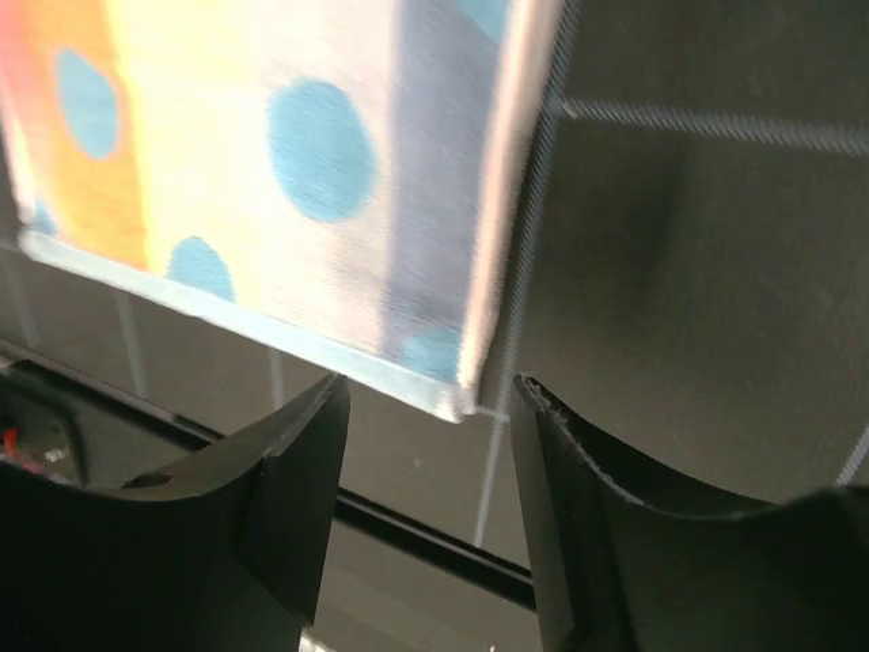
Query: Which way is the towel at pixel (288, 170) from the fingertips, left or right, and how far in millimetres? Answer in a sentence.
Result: Centering the tool tip on the towel calls for a sideways translation of 53 millimetres left.
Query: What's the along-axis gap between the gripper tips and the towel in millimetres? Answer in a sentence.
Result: The forward offset of the towel from the gripper's fingertips along the approach axis is 88 millimetres.
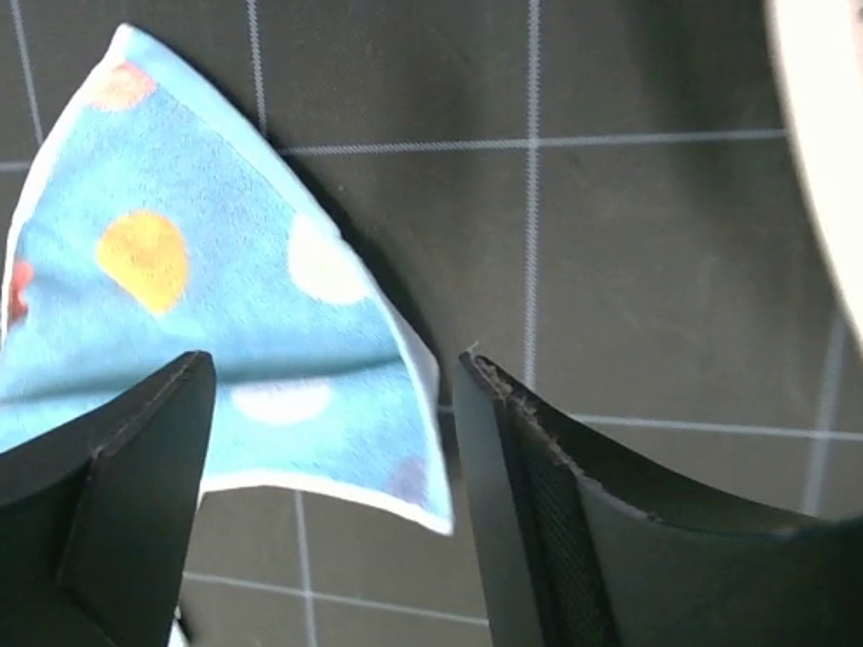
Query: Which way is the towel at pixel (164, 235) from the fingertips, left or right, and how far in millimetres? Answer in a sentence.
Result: Centering the tool tip on the towel calls for a sideways translation of 75 millimetres left.
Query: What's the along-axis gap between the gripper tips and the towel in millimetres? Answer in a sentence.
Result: The forward offset of the towel from the gripper's fingertips along the approach axis is 124 millimetres.
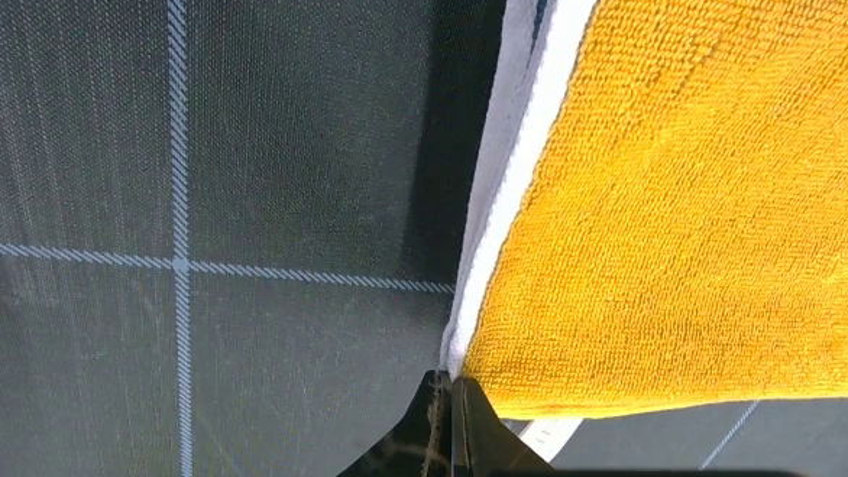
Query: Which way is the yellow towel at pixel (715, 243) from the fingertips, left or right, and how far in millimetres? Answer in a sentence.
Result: Centering the tool tip on the yellow towel calls for a sideways translation of 71 millimetres right.
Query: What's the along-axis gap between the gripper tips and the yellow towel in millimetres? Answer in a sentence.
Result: The forward offset of the yellow towel from the gripper's fingertips along the approach axis is 30 millimetres.
